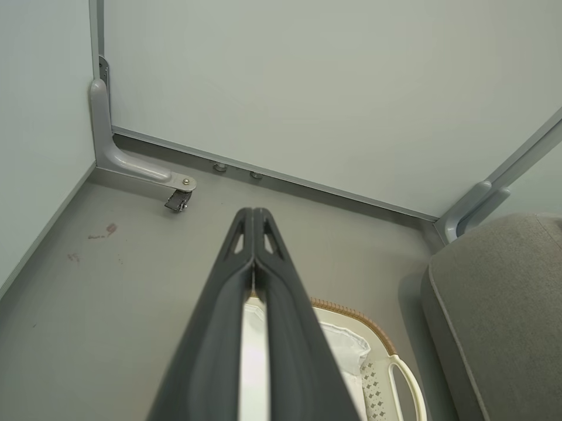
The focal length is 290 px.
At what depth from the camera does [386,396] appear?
419 millimetres

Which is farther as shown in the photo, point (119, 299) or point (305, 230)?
point (305, 230)

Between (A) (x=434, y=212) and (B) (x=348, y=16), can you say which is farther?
(A) (x=434, y=212)

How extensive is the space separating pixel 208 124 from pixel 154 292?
381 mm

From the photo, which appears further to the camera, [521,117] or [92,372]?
[521,117]

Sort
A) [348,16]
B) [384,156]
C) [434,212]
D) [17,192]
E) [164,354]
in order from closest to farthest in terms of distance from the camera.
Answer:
[17,192] < [164,354] < [348,16] < [384,156] < [434,212]

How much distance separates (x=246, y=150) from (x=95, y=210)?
369 mm

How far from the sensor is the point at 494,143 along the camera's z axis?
71.6 cm

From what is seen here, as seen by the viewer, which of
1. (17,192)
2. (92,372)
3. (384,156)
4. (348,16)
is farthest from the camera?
(384,156)

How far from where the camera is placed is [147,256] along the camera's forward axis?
0.538 metres

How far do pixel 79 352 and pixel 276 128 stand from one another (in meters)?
0.565

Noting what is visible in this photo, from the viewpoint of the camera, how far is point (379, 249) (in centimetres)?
81.3

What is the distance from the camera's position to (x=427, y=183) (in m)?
0.796

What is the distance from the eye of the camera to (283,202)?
2.627 feet

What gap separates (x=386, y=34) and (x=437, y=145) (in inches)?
11.94

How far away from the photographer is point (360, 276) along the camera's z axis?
0.719m

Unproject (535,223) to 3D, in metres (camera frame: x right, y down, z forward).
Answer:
(0.427, 0.021, 0.516)

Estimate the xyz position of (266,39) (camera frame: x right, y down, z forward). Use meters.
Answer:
(-0.027, -0.322, 0.521)

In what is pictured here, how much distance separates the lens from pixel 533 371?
1.387 ft

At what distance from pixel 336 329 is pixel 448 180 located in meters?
0.546

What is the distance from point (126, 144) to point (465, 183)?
90.6 cm

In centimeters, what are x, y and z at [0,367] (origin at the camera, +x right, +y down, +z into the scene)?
(-39.0, 22.3, 34.2)

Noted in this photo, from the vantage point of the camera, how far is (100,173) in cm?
61.9
